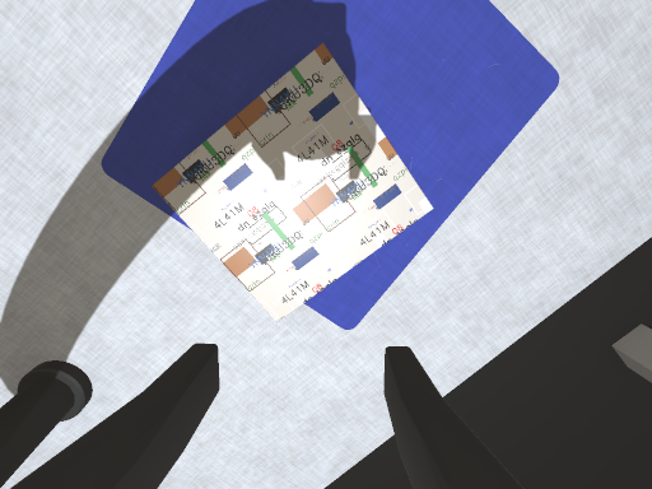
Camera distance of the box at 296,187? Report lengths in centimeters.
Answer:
36.2 centimeters.
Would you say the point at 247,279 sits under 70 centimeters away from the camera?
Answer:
Yes.
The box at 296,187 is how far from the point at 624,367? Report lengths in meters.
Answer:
1.671 meters.
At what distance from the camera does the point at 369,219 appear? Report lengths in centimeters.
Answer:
37.7 centimeters.
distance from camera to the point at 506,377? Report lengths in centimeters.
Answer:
132.8 centimeters.
